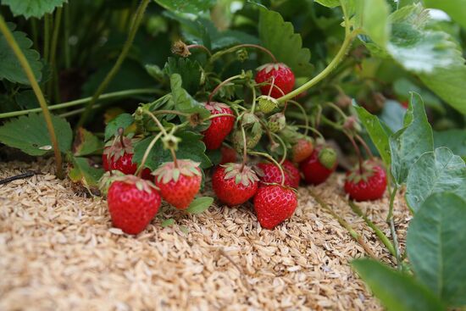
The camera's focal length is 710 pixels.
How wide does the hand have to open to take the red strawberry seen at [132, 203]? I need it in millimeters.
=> About 33 millimeters
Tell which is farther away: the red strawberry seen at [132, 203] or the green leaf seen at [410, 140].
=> The green leaf
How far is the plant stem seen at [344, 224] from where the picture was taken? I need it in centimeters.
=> About 48.2 centimeters
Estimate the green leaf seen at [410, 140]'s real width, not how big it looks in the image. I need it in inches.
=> About 1.1 inches
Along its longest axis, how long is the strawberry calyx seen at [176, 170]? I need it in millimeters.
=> About 28 millimeters
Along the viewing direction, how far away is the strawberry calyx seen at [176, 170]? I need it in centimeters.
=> About 41.3 centimeters
